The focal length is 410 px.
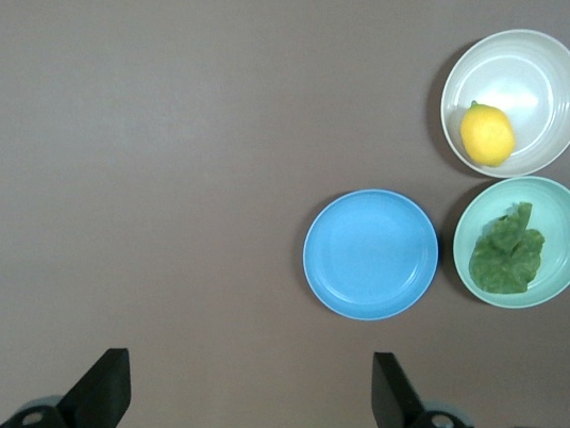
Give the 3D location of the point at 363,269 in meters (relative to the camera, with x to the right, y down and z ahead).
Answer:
(0.119, 0.085, 0.631)

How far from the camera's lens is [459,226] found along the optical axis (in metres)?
0.599

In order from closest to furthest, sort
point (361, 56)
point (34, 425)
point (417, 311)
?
1. point (34, 425)
2. point (361, 56)
3. point (417, 311)

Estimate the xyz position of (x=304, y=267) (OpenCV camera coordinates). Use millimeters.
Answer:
(29, 80, 612)

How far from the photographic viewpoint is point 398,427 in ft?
0.385

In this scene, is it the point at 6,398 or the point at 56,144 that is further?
the point at 6,398

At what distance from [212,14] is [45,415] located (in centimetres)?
57.4

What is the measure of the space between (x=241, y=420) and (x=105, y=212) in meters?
0.404

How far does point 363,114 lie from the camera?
597 millimetres

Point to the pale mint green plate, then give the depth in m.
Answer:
[567,211], 0.600 m

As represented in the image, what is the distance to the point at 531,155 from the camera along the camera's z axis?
23.43 inches

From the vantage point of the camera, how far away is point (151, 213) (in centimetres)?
62.1

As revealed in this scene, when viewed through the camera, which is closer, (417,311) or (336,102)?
(336,102)

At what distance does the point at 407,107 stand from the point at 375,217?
0.545ft

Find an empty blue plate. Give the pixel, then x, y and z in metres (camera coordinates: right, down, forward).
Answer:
(371, 253), at (0.131, 0.061, 0.627)

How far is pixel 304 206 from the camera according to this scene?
24.42 inches

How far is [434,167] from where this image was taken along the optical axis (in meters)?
0.611

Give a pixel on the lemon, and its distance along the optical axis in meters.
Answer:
(488,134), 0.553 meters

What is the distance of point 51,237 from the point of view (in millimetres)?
627

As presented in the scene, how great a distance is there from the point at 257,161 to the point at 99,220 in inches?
10.21

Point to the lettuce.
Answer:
(506, 251)

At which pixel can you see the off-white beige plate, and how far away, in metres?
(531, 68), 0.580 metres
